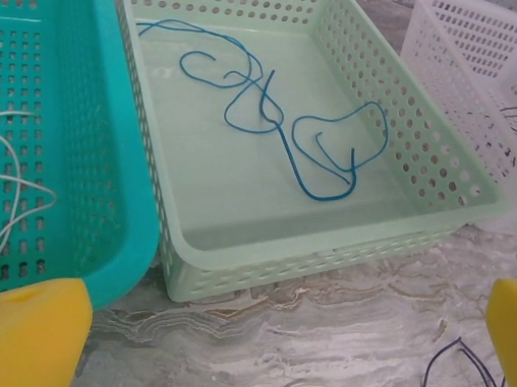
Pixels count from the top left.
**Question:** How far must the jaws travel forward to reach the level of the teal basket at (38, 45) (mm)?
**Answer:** Approx. 286 millimeters.

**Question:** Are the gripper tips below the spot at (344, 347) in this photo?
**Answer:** No.

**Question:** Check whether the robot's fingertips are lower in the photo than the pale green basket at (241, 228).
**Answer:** Yes.

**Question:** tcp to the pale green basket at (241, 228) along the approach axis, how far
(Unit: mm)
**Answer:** Roughly 179 millimeters.

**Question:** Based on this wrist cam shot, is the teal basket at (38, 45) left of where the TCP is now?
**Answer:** Yes.

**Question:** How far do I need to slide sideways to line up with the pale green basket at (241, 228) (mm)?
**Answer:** About 34 millimeters to the left, I think.

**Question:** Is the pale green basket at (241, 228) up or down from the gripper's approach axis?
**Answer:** Move the gripper down.

